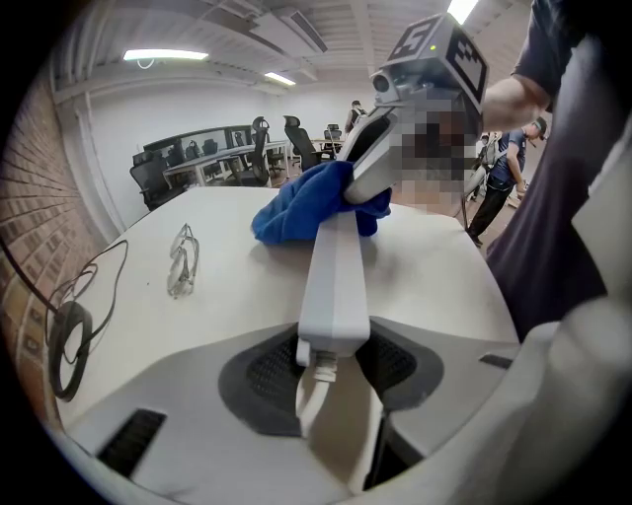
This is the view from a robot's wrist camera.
the long white power strip at (334, 257) depth estimate (m)	0.101
the spot at (452, 312) vs the spot at (390, 238) nearer	spot at (452, 312)
straight-line distance the spot at (332, 298) to the spot at (326, 377) (m)	0.053
proximity winner the spot at (326, 377) vs the spot at (232, 192)	spot at (326, 377)
